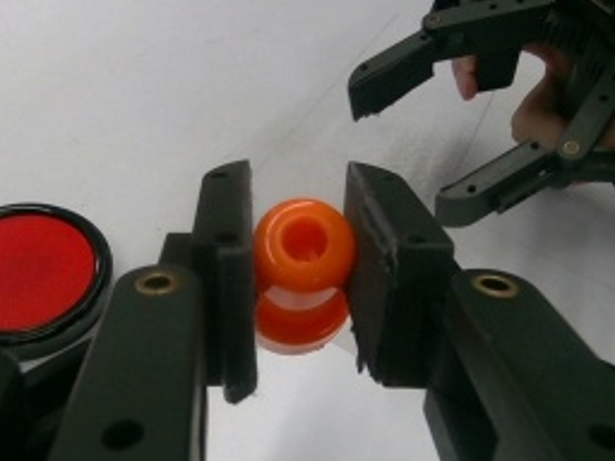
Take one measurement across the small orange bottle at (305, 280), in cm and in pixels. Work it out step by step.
Real span ~ 3.1 cm
Endpoints: (305, 200), (305, 351)
Span in the image = 351 - 200 = 151 px
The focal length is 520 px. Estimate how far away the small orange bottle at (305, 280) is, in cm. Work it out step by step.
Depth = focal length * real span / span in the image = 520 * 3.1 / 151 = 10.7 cm
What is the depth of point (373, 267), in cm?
9.2
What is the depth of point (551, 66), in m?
0.249
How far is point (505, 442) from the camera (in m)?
0.060
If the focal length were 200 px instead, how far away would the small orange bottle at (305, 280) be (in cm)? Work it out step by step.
Depth = focal length * real span / span in the image = 200 * 3.1 / 151 = 4.1 cm
